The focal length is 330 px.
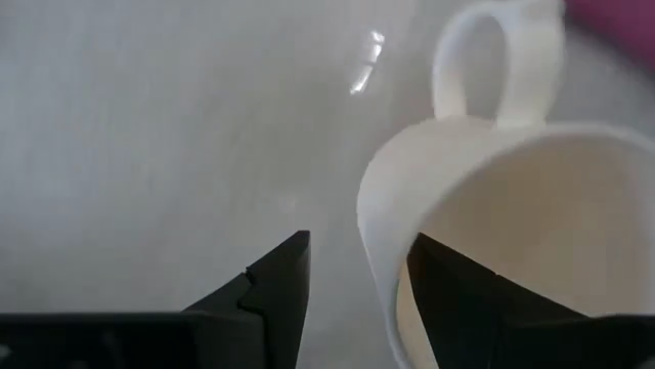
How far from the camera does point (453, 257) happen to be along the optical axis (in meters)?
0.08

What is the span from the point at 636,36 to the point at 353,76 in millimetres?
139

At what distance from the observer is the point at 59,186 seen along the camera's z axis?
16.6 cm

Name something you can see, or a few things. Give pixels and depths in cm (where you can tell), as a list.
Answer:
- white mug (481, 206)
- handle (498, 55): 16.5 cm

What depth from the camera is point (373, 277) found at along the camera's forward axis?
19.6 centimetres

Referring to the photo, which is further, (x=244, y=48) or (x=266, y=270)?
(x=244, y=48)

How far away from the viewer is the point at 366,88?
165 mm

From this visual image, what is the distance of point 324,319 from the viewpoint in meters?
0.20

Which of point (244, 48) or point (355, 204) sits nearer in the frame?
point (244, 48)

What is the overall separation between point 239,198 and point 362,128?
74mm

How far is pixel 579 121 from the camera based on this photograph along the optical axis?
17.8 cm

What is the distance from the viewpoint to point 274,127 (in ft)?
0.55

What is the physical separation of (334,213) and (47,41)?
0.512 feet

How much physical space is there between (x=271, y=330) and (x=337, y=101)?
126mm

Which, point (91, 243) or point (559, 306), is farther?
point (91, 243)

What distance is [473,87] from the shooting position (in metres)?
0.17

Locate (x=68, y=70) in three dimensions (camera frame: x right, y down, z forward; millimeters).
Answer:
(-122, -55, 152)

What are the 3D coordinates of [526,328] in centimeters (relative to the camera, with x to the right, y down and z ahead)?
(3.1, 2.2, 5.2)
